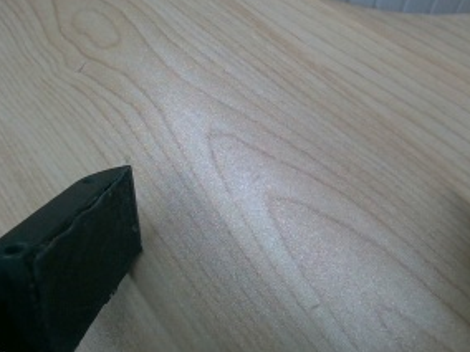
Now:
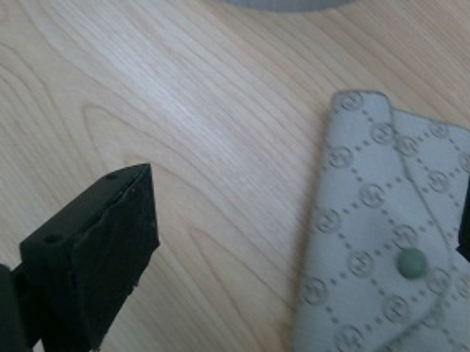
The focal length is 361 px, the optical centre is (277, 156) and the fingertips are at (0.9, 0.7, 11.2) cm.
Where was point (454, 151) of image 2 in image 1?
out of view
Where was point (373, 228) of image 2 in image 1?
out of view
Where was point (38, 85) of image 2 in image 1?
[154, 112]
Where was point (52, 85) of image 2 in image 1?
[170, 111]
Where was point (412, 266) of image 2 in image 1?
out of view
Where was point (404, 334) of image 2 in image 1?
out of view
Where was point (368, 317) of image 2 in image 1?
out of view
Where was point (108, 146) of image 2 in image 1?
[244, 184]
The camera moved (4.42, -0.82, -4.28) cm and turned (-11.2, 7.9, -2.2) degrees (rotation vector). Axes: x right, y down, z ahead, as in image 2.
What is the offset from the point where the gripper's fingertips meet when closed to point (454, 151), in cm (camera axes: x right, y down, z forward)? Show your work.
Same point in image 1: out of view, so can't triangulate
Depth: about 14.5 cm
Right of the camera = (x - centre x) * depth / focal length = (454 - 277) * 14.5 / 361 = 7.1 cm
Down from the camera = (y - centre y) * depth / focal length = (151 - 156) * 14.5 / 361 = -0.2 cm
Offset = (right, down, depth) - fingertips = (7.1, -0.2, 14.5) - (0.9, 0.7, 11.2) = (6.2, -0.9, 3.3) cm
Would closing now pinch that exact spot? no
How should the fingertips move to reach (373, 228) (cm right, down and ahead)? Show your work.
Same point in image 1: out of view, so can't triangulate
Depth: about 12.4 cm
Right of the camera = (x - centre x) * depth / focal length = (373 - 277) * 12.4 / 361 = 3.3 cm
Down from the camera = (y - centre y) * depth / focal length = (228 - 156) * 12.4 / 361 = 2.5 cm
Offset = (right, down, depth) - fingertips = (3.3, 2.5, 12.4) - (0.9, 0.7, 11.2) = (2.4, 1.8, 1.2) cm
Would closing now pinch that exact spot? no
